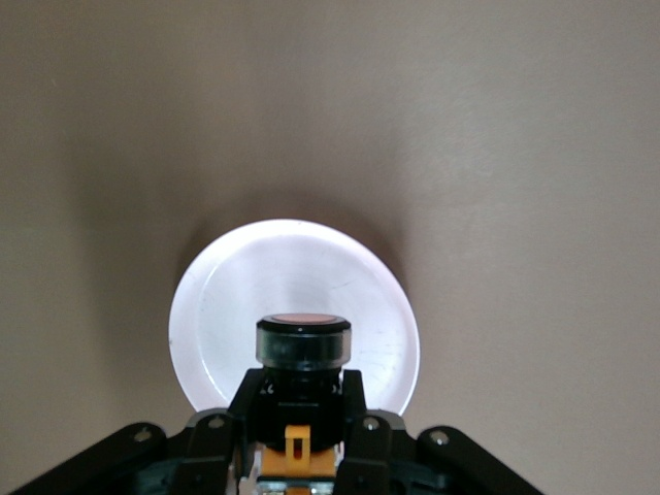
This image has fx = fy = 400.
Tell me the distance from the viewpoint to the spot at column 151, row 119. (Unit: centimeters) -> Approx. 30.1 cm.
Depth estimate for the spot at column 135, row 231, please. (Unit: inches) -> Approx. 12.5 in.
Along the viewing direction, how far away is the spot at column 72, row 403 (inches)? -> Approx. 13.9 in.
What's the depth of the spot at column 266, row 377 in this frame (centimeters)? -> Approx. 15.2 cm.
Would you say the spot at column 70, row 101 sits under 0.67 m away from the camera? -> Yes.
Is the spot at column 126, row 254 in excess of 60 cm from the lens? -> No.
